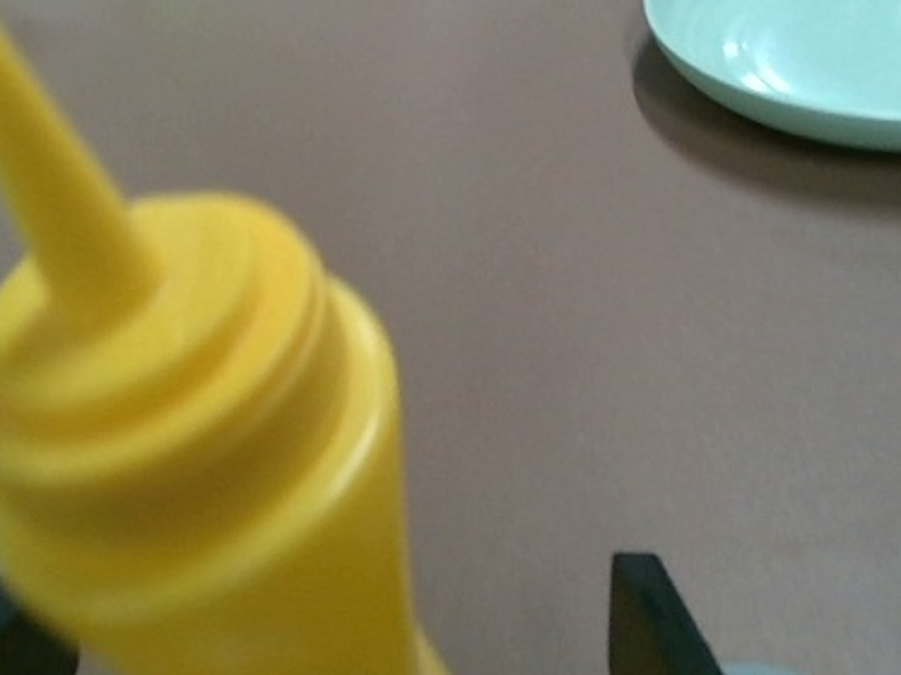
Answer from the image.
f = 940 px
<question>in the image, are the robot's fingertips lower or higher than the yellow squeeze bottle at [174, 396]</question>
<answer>lower</answer>
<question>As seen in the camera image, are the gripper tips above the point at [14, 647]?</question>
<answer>yes</answer>
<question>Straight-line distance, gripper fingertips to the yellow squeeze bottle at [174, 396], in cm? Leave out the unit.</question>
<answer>10</answer>
